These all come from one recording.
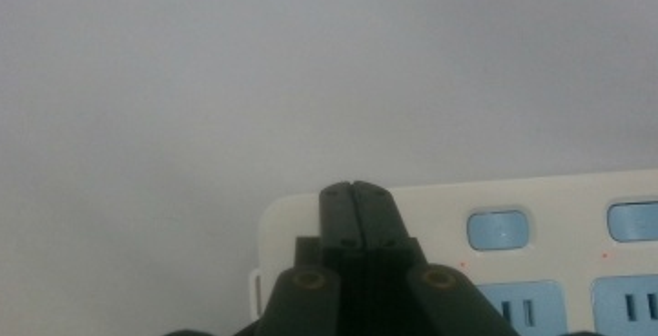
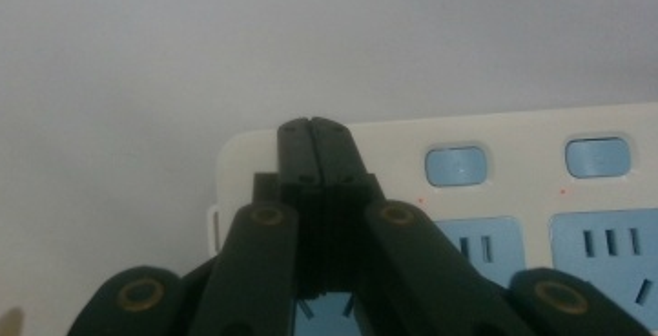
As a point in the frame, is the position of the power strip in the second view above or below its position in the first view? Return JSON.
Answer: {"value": "above"}
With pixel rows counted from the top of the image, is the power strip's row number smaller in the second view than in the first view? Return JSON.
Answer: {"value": "yes"}
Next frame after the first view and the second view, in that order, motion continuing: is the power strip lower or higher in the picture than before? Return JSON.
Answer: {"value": "higher"}
